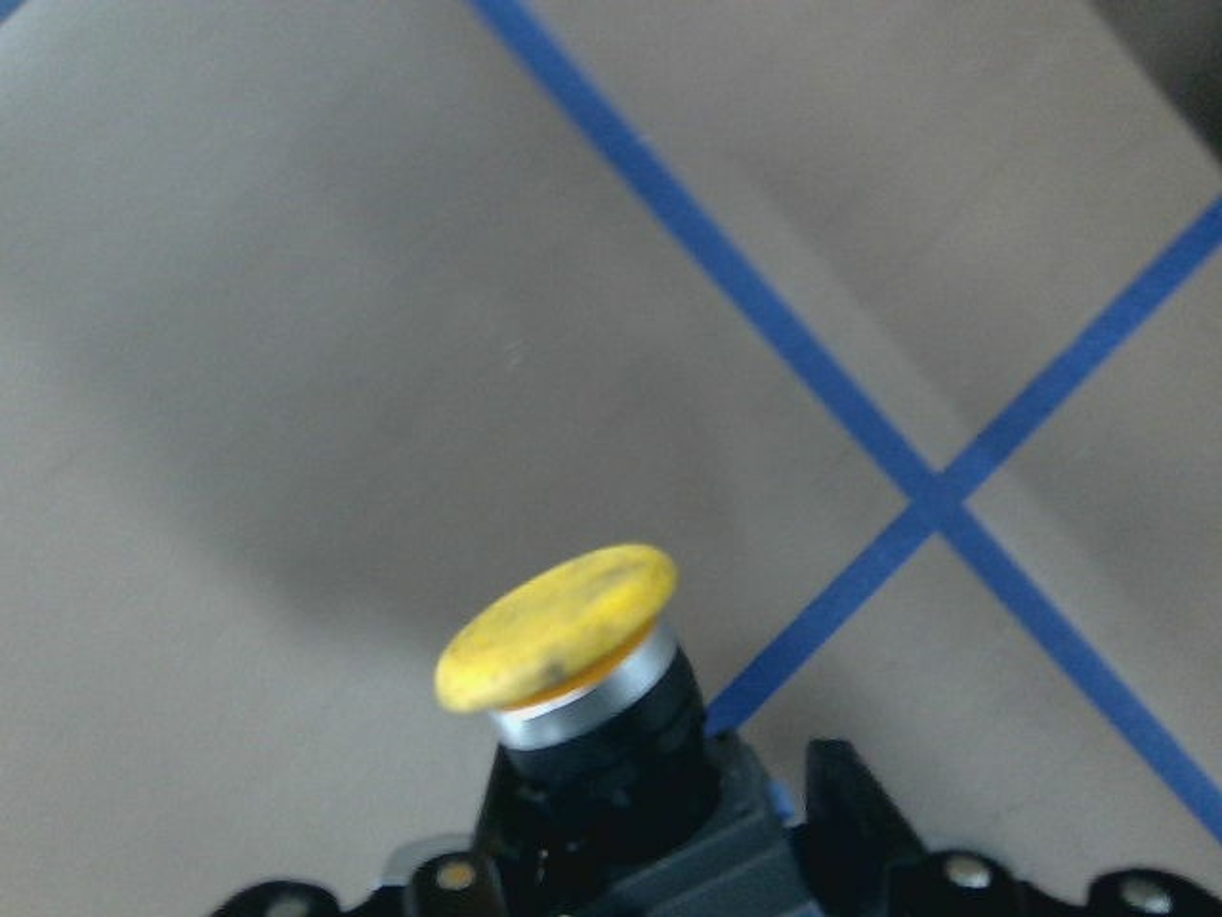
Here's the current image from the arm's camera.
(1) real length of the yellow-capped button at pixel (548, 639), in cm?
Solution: 4.2 cm.
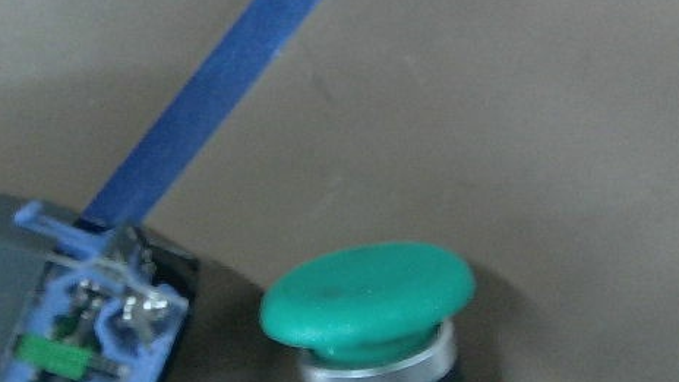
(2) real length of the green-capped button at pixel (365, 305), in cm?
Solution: 4.0 cm.
